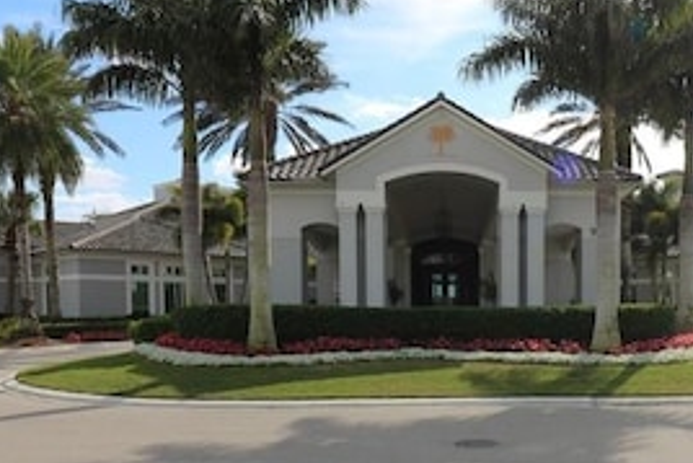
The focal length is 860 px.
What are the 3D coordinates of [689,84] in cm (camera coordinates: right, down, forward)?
(1085, -468, 2668)

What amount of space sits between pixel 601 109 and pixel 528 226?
590 centimetres

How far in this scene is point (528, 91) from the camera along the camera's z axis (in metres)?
25.1

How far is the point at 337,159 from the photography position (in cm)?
3029

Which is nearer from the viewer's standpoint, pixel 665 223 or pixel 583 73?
pixel 583 73

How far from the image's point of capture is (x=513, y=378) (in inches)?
749

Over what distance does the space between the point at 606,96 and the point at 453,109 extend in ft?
21.7

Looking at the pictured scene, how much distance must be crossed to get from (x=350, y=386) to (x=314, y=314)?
19.4 ft

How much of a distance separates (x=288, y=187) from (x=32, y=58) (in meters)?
14.5

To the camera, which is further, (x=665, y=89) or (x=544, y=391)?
(x=665, y=89)

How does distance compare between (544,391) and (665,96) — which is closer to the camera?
(544,391)

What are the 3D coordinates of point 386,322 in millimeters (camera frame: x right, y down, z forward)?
(1154, 2539, 23882)

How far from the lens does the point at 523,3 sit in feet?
73.8

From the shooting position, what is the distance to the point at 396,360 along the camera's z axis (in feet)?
74.0

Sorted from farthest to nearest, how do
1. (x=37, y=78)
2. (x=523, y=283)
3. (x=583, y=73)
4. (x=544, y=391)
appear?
(x=37, y=78) → (x=523, y=283) → (x=583, y=73) → (x=544, y=391)

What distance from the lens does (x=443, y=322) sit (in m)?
23.7

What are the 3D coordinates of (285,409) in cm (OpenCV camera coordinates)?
(-113, 341, 1633)

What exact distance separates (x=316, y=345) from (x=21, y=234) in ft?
61.2

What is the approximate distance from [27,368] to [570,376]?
50.0ft

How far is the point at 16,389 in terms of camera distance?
21004 millimetres

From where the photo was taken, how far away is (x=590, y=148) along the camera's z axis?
3724 cm

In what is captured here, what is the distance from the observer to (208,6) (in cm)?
2265

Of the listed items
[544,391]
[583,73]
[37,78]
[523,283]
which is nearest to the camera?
[544,391]
